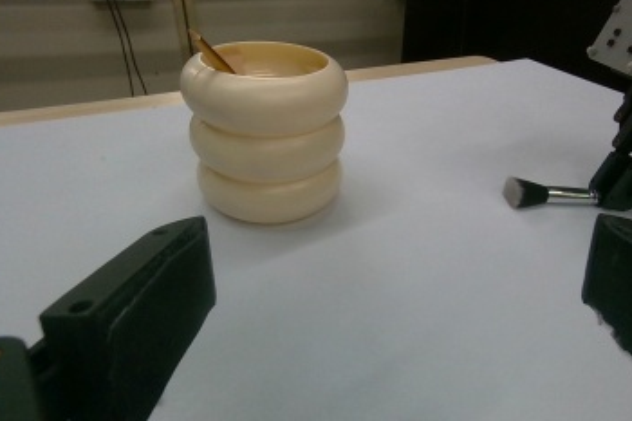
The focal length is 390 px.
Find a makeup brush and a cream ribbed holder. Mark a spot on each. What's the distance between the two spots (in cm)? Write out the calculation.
Makeup brush: at (219, 64), depth ≈ 21.5 cm
Cream ribbed holder: at (264, 125), depth ≈ 21.9 cm
Gap in the image plane ≈ 4.1 cm
Depth gap = 21.9 − 21.5 = 0.4 cm
Straight-line distance = √(gap in the image plane² + depth gap²) = √(4.1² + 0.4²) = 4.1 cm
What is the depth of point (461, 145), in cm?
38.7
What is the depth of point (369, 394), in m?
0.177
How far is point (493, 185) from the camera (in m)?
0.332
